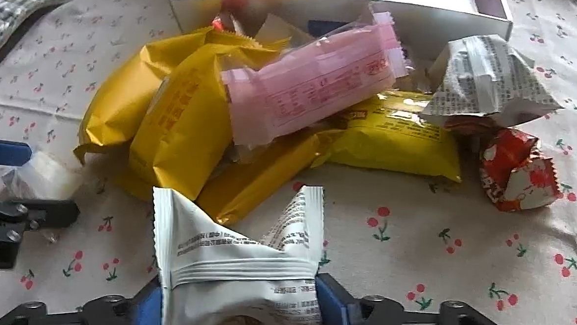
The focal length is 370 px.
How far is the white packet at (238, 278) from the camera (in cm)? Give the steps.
Real size ≈ 5.1 cm
Edge pixels: (160, 279), (313, 278)
Size in pixels = √((313 - 160)² + (279 - 278)²) = 153 px
Depth = focal length · real size / size in pixels = 370 · 5.1 / 153 = 12.3 cm
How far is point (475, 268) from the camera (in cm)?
15.1
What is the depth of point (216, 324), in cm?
11.6
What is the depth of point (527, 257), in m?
0.145
